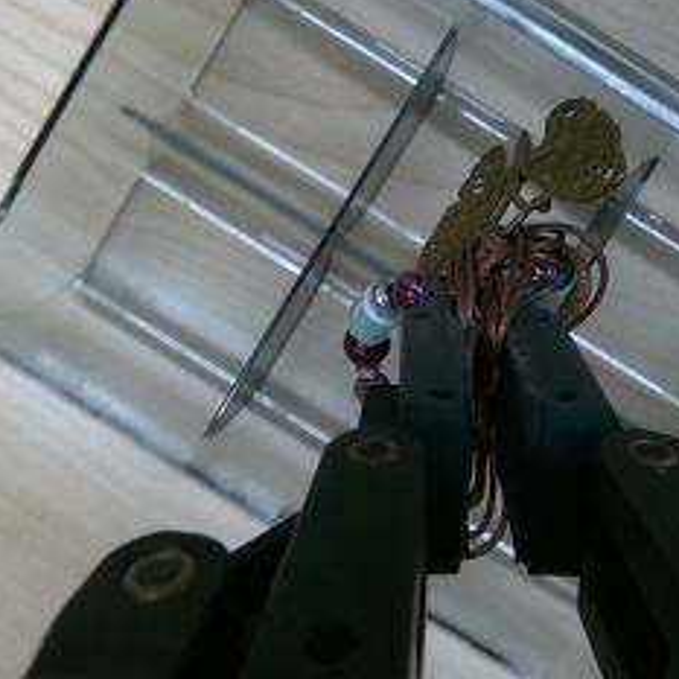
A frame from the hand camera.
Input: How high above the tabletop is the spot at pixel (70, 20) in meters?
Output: 0.000 meters
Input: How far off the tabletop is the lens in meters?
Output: 0.184 meters
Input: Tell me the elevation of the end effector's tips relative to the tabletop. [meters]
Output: 0.072 meters
